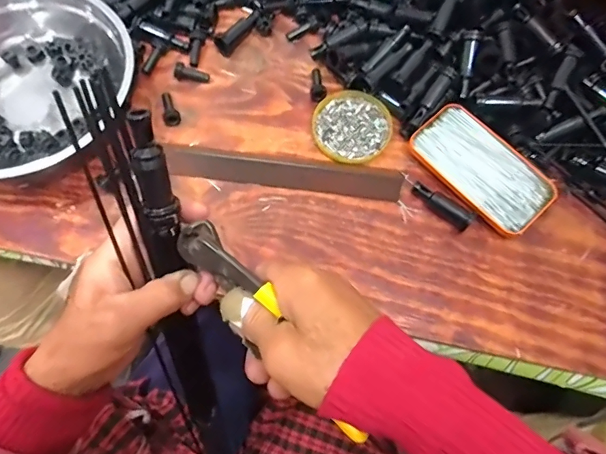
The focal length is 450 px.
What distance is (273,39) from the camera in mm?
524

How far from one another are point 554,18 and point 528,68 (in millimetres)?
53

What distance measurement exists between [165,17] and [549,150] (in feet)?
1.46

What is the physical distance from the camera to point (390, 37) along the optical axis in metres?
0.49

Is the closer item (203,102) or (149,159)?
(149,159)

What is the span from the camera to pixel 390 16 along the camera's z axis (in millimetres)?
499

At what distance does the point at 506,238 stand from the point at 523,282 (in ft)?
0.15

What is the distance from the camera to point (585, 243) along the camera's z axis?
452mm

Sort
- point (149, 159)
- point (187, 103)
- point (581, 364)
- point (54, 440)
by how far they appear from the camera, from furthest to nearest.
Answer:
point (187, 103), point (581, 364), point (54, 440), point (149, 159)

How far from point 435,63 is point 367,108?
0.09 meters

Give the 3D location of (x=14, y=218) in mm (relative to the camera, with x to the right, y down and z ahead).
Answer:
(-284, -8, 436)

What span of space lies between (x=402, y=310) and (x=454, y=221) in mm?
104

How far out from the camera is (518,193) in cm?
46.0

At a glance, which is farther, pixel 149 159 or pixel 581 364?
pixel 581 364

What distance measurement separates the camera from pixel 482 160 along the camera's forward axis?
0.47m

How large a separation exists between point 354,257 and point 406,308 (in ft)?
0.23

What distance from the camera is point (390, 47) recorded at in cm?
49.1

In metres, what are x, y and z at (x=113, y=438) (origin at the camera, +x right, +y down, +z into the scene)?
(-0.178, 0.199, 0.416)

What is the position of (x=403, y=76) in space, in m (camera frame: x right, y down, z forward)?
(0.106, -0.159, 0.473)

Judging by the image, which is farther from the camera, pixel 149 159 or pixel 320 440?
pixel 320 440

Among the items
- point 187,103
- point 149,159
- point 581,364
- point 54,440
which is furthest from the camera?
point 187,103

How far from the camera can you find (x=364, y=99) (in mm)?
493

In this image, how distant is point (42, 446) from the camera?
0.29 meters
